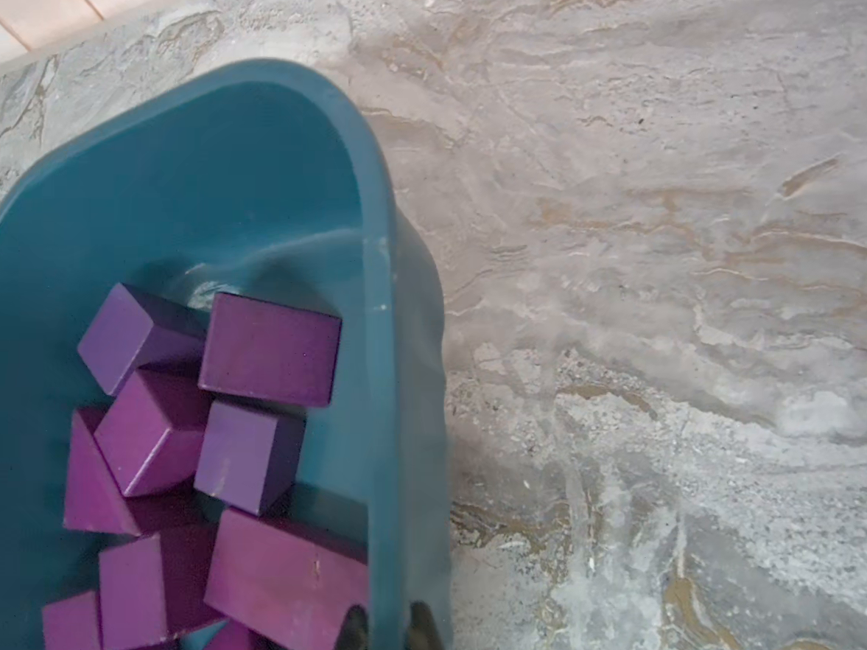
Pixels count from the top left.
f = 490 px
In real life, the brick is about 42 millimeters long.
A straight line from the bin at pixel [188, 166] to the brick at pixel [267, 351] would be 60 millimeters long.
